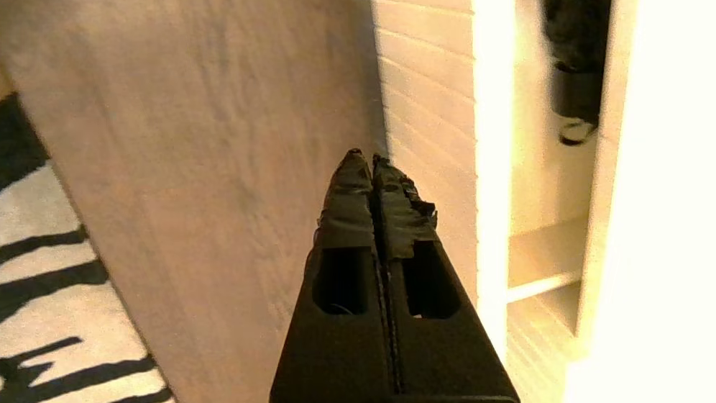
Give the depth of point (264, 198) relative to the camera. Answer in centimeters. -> 67.4 cm.
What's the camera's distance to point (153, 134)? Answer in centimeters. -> 58.6 cm.
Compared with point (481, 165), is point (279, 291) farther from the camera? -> Yes.
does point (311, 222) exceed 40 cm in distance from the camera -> Yes.
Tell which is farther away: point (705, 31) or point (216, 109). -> Point (216, 109).
